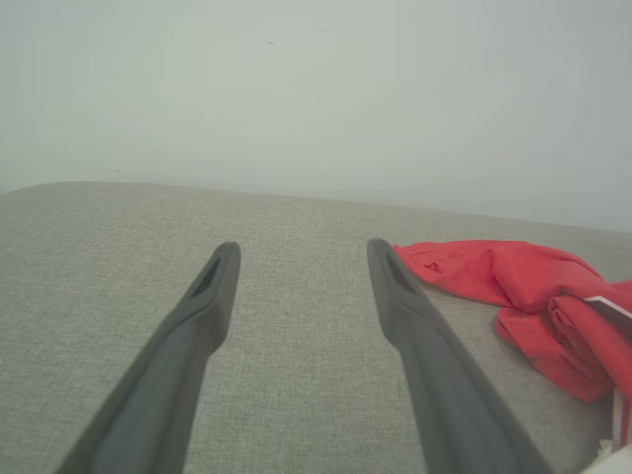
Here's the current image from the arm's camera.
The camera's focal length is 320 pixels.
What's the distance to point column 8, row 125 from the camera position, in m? 0.535 metres
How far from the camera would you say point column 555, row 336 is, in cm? 21.2 centimetres
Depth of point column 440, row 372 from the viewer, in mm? 64 millimetres
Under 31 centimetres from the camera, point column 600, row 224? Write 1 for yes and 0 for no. 0
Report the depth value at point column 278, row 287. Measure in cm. 26.0 centimetres
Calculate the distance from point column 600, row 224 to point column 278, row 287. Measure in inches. 28.0 inches
